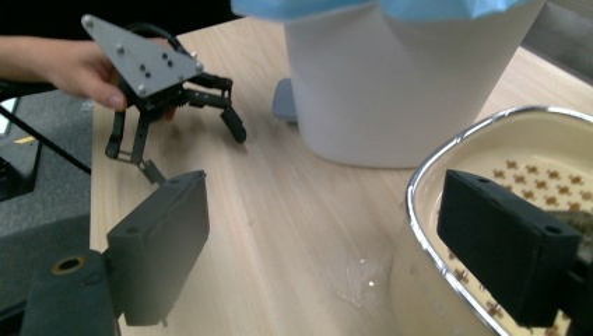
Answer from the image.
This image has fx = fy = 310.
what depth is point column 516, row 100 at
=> ~37.5cm.
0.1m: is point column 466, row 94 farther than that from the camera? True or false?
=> True.
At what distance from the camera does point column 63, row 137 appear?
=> ~138.8cm.
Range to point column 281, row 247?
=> ~27.6cm.
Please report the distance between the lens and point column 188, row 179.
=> ~9.0cm.
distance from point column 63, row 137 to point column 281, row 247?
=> ~154.8cm.
